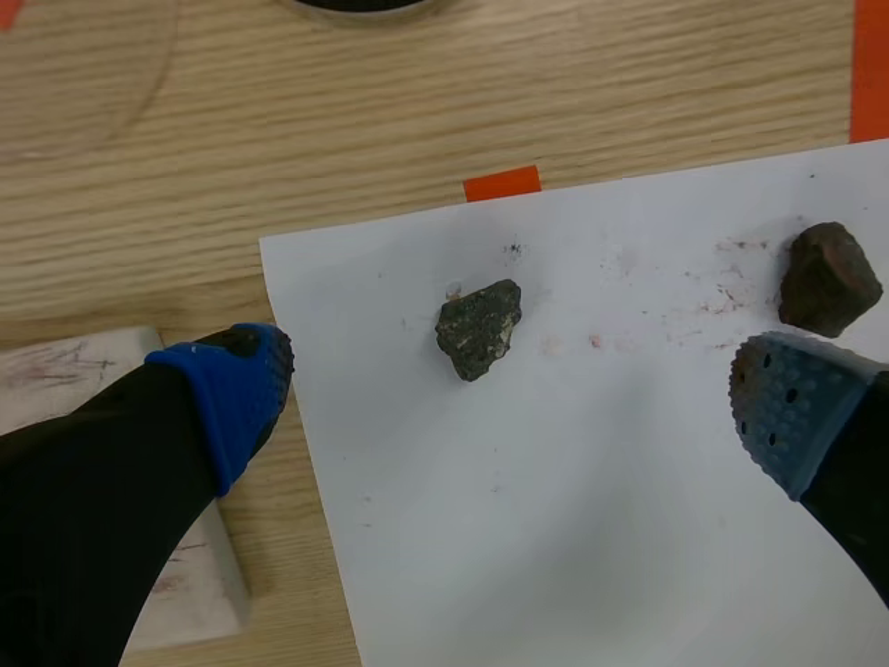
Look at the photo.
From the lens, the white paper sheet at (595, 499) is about 17.3 centimeters away.
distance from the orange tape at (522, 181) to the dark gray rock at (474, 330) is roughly 4.4 centimeters
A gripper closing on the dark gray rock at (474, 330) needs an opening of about 2.3 centimeters.
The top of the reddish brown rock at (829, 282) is 1.8 centimeters above the table.
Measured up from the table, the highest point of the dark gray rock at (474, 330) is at 1.9 centimeters.
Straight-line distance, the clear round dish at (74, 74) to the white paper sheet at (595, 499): 18.9 centimeters.
